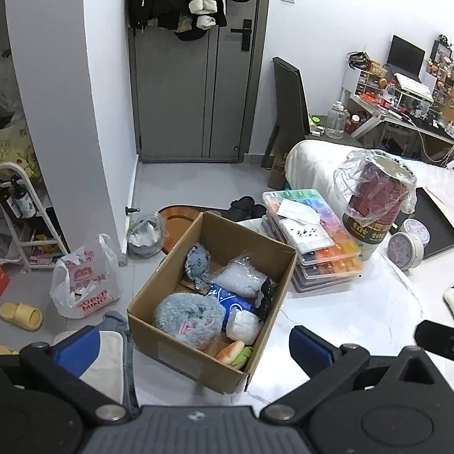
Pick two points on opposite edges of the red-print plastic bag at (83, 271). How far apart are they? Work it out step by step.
Real size ≈ 26.1 cm
Opposite edges: (72, 251), (103, 307)
Apparent size = √((103 - 72)² + (307 - 251)²) = 64 px
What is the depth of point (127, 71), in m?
1.36
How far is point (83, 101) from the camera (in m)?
0.76
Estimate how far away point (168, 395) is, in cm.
35.3
